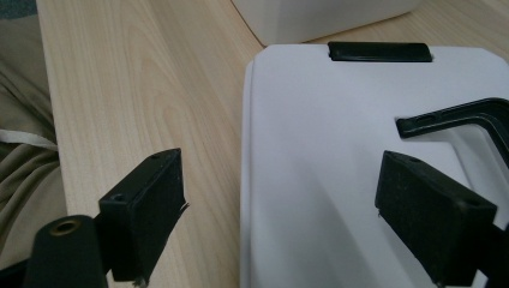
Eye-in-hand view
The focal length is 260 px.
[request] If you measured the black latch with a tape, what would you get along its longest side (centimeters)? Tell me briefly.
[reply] I'd put the black latch at 6.8 cm.
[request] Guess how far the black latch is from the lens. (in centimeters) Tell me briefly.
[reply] About 17.3 cm.
